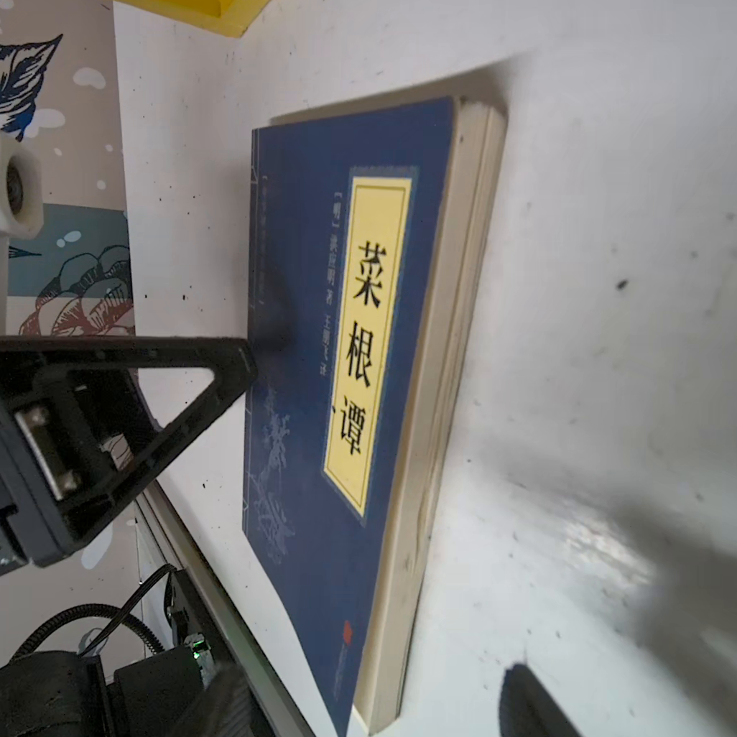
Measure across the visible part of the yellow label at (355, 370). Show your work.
Actual size ≈ 9.1 cm
Opposite edges: (339, 489), (382, 176)
Size in the image = sqrt((382 - 339)^2 + (489 - 176)^2) = 316 px
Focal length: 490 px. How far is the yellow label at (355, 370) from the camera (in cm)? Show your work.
Distance = focal length * actual size / size in the image = 490 * 9.1 / 316 = 14.1 cm
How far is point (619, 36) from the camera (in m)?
0.088
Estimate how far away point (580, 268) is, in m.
0.100
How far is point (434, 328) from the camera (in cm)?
12.2
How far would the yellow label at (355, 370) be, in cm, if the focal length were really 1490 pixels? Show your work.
Distance = focal length * actual size / size in the image = 1490 * 9.1 / 316 = 42.9 cm
